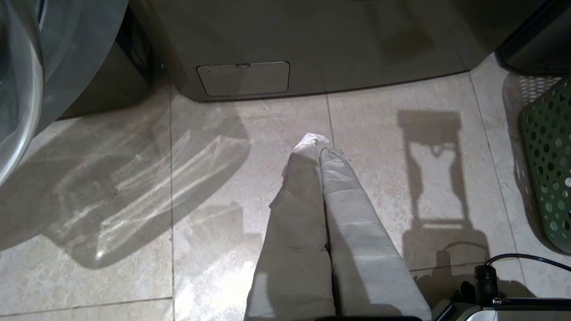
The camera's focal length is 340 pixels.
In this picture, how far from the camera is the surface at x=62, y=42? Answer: approximately 30.0 cm
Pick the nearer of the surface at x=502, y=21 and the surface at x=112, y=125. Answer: the surface at x=502, y=21
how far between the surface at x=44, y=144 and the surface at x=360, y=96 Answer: approximately 65.7 cm
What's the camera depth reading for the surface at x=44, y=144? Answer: approximately 67.6 cm
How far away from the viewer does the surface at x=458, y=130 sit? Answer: approximately 70.9 cm
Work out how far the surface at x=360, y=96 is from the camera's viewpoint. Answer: approximately 72.6 cm
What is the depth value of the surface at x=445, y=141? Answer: approximately 70.1 cm
